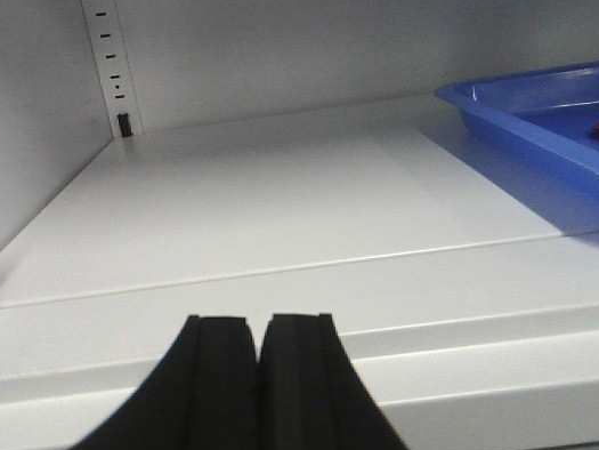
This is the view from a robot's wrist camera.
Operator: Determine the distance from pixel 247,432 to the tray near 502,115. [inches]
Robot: 11.5 inches
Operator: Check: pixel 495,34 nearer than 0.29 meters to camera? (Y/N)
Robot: N
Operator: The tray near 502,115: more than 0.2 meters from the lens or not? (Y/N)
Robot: Y
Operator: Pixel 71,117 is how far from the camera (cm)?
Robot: 44.5 centimeters
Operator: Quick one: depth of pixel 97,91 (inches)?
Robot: 20.6 inches
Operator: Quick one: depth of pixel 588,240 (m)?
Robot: 0.244 meters
